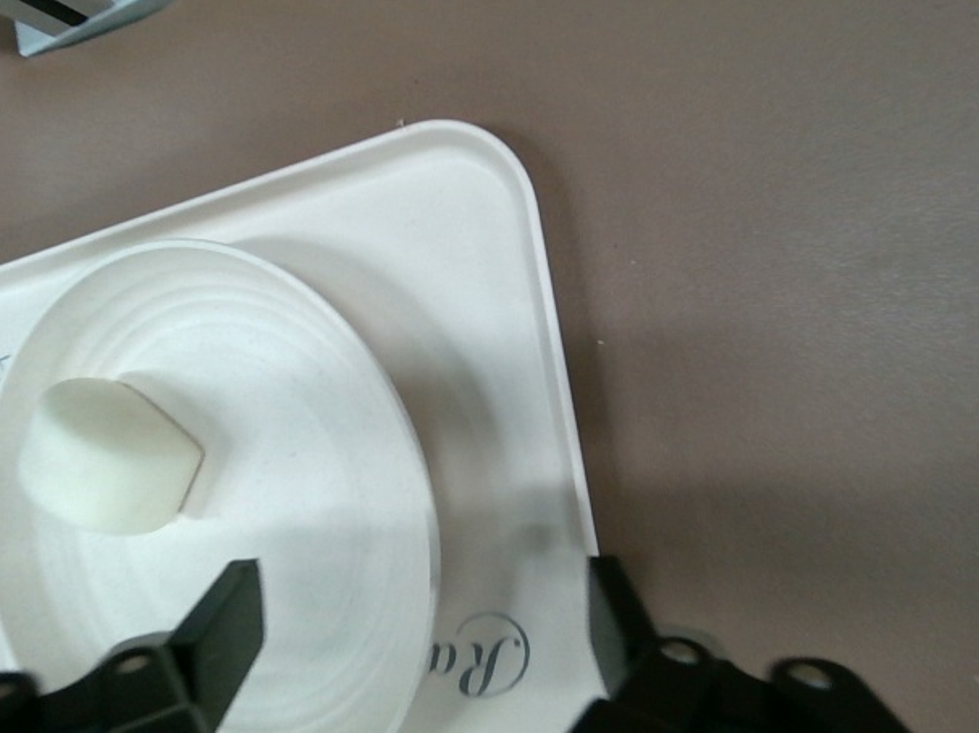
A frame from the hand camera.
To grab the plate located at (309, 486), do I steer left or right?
Left.
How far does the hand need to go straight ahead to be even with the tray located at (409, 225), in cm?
5.2 centimeters.
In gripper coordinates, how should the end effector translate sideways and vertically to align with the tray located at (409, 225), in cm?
Left: 0.7 centimeters and up: 9.5 centimeters.
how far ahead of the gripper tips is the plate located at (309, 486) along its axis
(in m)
0.058 meters.
